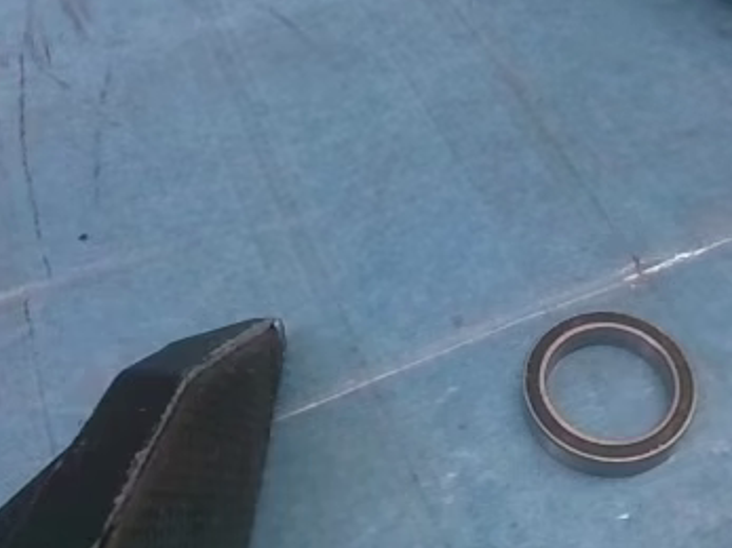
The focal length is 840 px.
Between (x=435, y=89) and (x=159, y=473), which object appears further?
(x=435, y=89)

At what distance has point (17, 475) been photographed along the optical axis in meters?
0.108

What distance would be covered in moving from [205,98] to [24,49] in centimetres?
4.0

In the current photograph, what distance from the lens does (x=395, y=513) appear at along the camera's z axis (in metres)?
0.097

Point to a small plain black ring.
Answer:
(610, 390)

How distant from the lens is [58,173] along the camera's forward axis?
0.139 meters

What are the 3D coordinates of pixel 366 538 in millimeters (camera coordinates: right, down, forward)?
(0, 30, 96)

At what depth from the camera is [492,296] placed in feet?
0.372

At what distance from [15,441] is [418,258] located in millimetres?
57

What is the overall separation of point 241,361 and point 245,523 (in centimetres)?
1.9

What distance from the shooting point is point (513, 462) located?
99 millimetres

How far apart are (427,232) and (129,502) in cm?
6.5

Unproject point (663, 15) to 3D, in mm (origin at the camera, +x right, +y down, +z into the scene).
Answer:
(54, -47, 143)

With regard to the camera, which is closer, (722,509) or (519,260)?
(722,509)

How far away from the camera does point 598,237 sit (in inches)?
4.59

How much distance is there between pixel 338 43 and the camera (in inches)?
5.90

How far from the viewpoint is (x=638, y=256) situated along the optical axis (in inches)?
4.47

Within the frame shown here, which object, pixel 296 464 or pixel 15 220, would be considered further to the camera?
pixel 15 220
